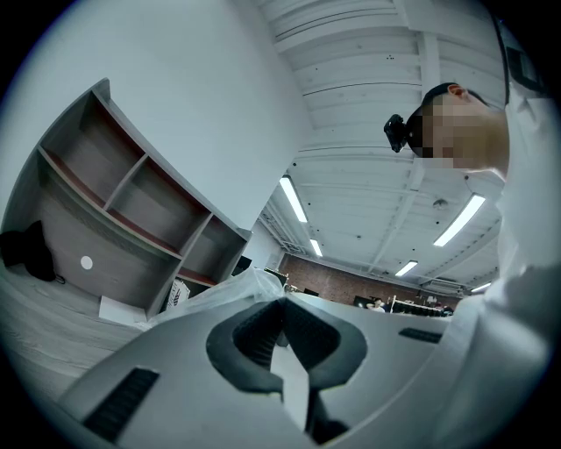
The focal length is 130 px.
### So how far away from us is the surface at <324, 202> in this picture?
262.5 centimeters

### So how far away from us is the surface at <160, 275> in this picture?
43.1 centimeters

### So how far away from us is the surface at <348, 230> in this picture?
304.3 centimeters

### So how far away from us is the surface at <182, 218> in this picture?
50.8 centimeters

